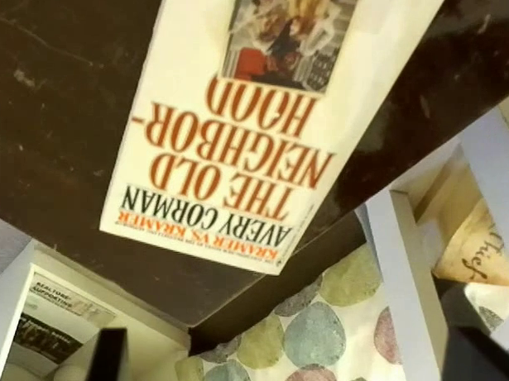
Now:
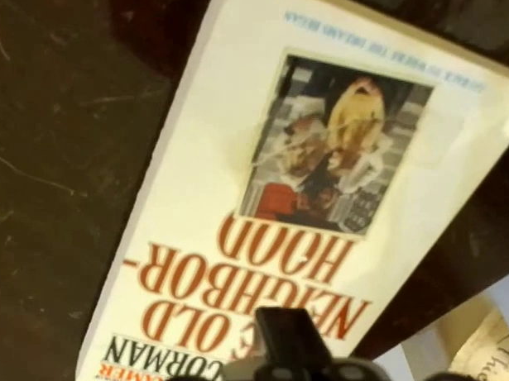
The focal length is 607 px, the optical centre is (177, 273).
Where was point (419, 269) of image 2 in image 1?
[378, 128]
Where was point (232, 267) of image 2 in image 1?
[219, 123]
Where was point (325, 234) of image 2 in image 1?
[292, 92]
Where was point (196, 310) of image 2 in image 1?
[192, 162]
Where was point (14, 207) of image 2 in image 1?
[46, 78]
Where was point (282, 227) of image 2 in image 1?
[257, 87]
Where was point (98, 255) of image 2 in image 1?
[115, 120]
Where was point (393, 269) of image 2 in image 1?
[351, 125]
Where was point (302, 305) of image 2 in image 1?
[278, 157]
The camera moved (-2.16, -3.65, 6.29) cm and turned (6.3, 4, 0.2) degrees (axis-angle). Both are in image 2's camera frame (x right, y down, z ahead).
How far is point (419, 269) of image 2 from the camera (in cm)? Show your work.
In image 1: (378, 128)
Lens distortion: small
With the camera's turn undone = (378, 128) rotated by (-6.3, -4, -0.2) degrees = (328, 199)
Shift in x = 328 − 419 = -91 px
Pixels from centre = 328 − 177 = 151 px
Depth = (focal length × move right − pixels from centre × move ahead) ÷ shift = (607 × (-2.16) − 151 × 6.29) ÷ (-91) = (-1311.12 − 949.79) ÷ (-91) = -2260.91 ÷ (-91) = 24.8 cm
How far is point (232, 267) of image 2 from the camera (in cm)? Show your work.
In image 1: (219, 123)
Lens distortion: small
With the camera's turn undone = (219, 123) rotated by (-6.3, -4, -0.2) degrees = (176, 192)
Shift in y = 192 − 267 = -75 px
Pixels from centre = 192 − 273 = -81 px
Depth = (focal length × move down − pixels from centre × move ahead) ÷ shift = (607 × (-3.65) − (-81) × 6.29) ÷ (-75) = (-2215.55 − (-509.49)) ÷ (-75) = -1706.06 ÷ (-75) = 22.7 cm
